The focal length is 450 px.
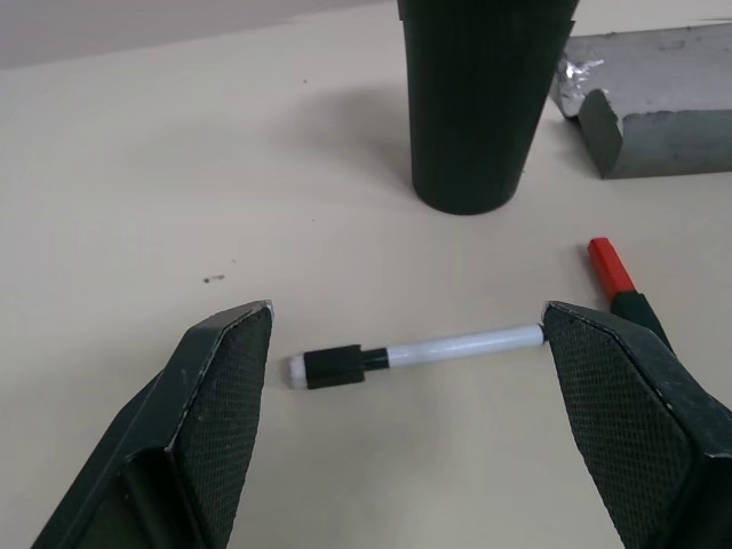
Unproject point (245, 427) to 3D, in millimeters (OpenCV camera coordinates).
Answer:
(-22, 28, 82)

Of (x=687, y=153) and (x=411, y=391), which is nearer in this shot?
(x=411, y=391)

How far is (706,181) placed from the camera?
235 millimetres

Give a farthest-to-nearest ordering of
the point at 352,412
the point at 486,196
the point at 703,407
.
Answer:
the point at 486,196
the point at 352,412
the point at 703,407

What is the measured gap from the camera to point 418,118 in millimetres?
222

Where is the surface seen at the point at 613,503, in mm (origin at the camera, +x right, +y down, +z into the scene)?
(41, 38, 74)

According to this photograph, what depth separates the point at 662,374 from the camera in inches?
2.62

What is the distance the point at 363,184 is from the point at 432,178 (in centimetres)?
4.0

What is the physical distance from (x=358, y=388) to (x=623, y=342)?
0.110m

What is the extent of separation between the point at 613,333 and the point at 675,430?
0.78 inches

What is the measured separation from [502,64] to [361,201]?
9.6 centimetres

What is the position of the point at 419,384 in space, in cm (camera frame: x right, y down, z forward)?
(2.0, 4.1, 16.9)

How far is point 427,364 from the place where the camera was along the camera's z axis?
0.574 feet

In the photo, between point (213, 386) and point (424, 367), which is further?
point (424, 367)

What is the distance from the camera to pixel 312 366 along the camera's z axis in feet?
0.567

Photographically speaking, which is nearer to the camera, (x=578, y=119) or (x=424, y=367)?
(x=424, y=367)

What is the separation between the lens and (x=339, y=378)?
0.170 m

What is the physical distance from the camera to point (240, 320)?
8.6 centimetres

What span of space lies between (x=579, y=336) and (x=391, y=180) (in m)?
0.179

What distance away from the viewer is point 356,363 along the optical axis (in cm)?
17.2

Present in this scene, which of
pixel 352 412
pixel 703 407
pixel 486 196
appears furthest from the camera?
pixel 486 196

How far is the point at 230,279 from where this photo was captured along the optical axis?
8.22 inches

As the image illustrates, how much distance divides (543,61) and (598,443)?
15.3cm
